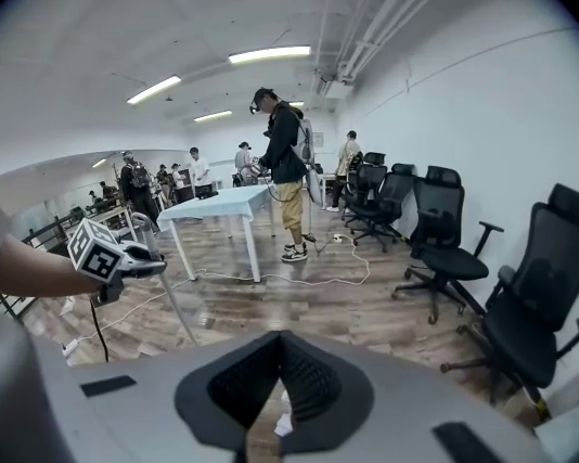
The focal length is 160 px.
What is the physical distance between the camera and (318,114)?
16.191ft

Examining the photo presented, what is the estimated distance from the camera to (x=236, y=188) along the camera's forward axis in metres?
2.07

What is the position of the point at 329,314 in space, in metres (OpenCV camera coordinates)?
(0.295, 0.603, 1.084)

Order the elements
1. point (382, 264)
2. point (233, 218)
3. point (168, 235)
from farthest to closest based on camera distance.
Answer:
point (233, 218)
point (168, 235)
point (382, 264)

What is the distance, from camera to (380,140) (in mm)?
2635

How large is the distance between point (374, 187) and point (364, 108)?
81.50 inches

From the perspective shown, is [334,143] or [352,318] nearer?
[352,318]

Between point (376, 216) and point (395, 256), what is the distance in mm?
534

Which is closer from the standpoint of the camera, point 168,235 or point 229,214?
point 229,214

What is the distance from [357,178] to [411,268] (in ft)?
4.88

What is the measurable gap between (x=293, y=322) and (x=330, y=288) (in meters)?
0.47

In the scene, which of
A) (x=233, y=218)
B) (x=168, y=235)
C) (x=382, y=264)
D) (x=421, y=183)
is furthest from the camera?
(x=233, y=218)

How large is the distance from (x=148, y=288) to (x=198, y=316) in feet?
2.78

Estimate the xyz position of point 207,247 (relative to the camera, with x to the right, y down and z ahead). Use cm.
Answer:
(-119.8, 22.2, 222.1)

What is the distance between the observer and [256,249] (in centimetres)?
208.0

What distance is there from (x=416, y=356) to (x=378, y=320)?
358 millimetres

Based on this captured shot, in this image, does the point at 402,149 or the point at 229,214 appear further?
the point at 402,149

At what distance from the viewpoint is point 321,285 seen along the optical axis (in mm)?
1388

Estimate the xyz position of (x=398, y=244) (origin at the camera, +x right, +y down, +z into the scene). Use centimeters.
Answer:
(151.9, 15.2, 205.2)

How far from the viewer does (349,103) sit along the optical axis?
3.69 m

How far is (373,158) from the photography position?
212.2 cm

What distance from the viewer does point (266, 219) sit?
3325 millimetres

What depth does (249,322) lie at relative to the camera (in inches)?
40.85
